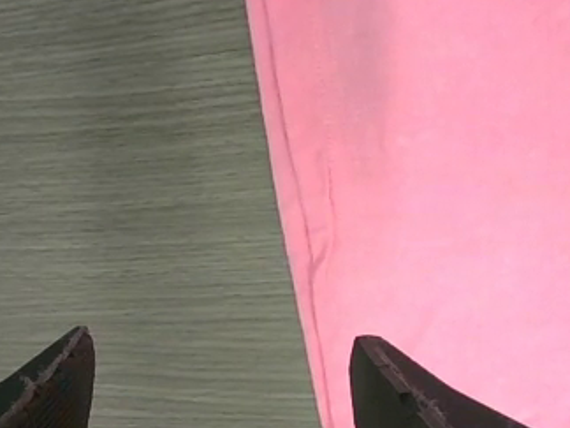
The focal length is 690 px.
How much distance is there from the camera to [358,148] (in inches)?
10.27

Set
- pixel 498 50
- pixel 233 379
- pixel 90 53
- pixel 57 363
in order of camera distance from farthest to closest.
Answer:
pixel 233 379 > pixel 90 53 > pixel 498 50 > pixel 57 363

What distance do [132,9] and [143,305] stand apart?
0.119 meters

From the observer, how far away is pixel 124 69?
0.266 meters

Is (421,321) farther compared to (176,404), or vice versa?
(176,404)

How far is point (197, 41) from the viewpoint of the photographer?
0.260 metres

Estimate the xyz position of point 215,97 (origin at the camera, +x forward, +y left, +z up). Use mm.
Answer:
(264, 27, 44)

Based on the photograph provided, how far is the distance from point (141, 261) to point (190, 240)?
2.4 cm

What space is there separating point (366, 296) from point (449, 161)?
6.1 cm

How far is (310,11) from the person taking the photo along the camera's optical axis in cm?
25.2

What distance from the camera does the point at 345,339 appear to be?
27.9 centimetres

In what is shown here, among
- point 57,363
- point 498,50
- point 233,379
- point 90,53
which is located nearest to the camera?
point 57,363

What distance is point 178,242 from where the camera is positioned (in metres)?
0.280

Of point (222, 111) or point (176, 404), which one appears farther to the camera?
point (176, 404)

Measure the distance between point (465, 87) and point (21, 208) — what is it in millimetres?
183

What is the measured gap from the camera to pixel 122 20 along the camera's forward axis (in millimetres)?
262

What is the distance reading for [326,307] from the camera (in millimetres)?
278

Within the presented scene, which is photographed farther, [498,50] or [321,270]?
[321,270]

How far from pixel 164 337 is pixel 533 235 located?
0.153 metres

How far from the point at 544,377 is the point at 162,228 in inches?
6.38

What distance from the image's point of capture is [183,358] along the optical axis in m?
0.292

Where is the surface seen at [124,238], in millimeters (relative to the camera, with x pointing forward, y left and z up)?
(283, 67, -10)

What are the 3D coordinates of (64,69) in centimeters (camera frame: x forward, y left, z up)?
(27.0, 8.7, 5.6)
